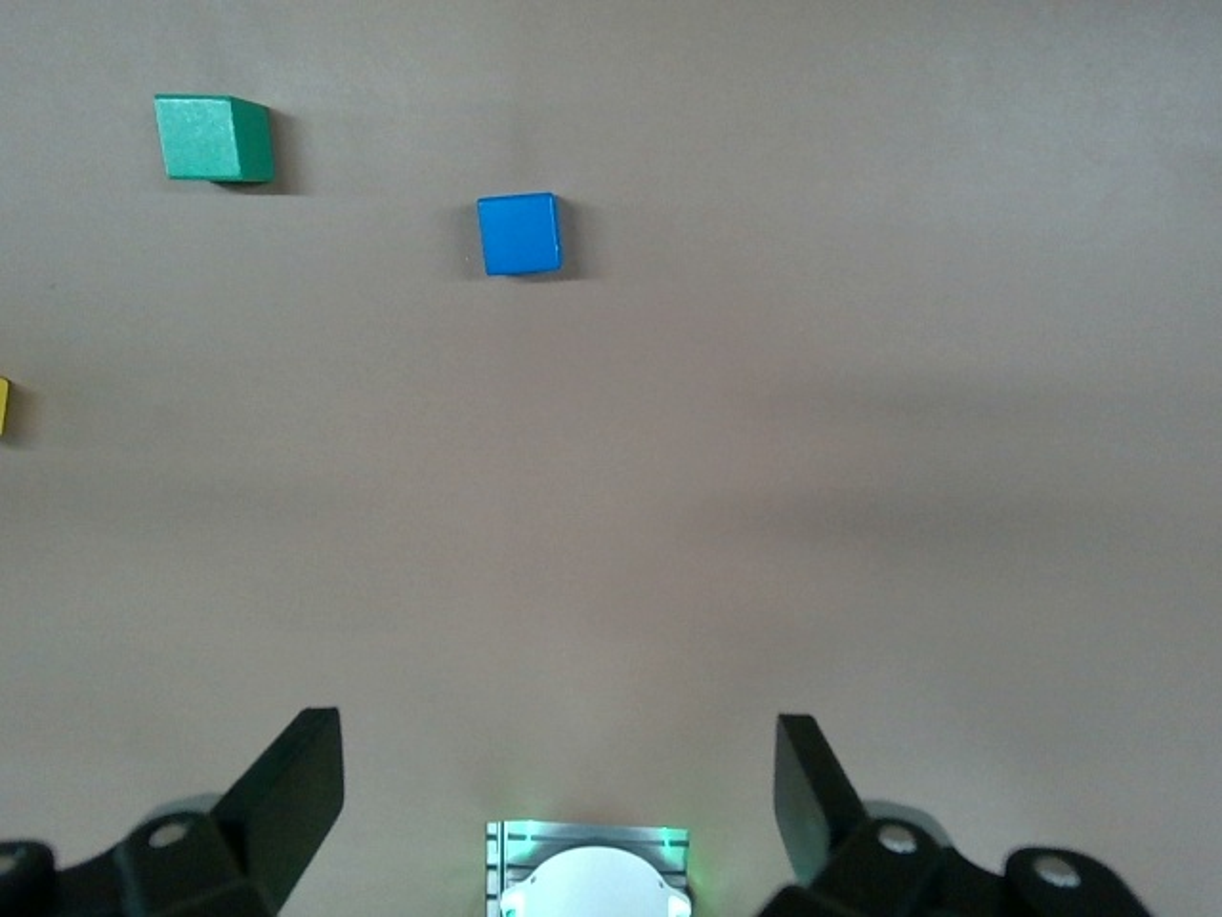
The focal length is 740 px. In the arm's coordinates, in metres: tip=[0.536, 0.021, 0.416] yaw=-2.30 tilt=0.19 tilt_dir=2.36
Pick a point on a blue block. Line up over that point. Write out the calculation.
Blue block: at (520, 224)
Where the gripper would land: (600, 374)
Offset right in the picture ≈ -0.049 m
Offset up in the picture ≈ 0.110 m
Picture right, in the arm's axes = (cos(yaw), sin(yaw)) = (cos(-2.30), sin(-2.30)) = (-0.666, -0.746)
Picture up, in the arm's axes = (-sin(yaw), cos(yaw)) = (0.746, -0.666)
Move = offset right × picture right + offset up × picture up = -0.049 × (-0.666, -0.746) + 0.110 × (0.746, -0.666) = (0.115, -0.037) m
New position = tip + move = (0.536, 0.021) + (0.115, -0.037) = (0.651, -0.016) m
Length of the move = √(0.115² + (-0.037)²) = 0.121 m
Lined up before the move (within 0.02 m)? 0.121 ≥ 0.02, so no
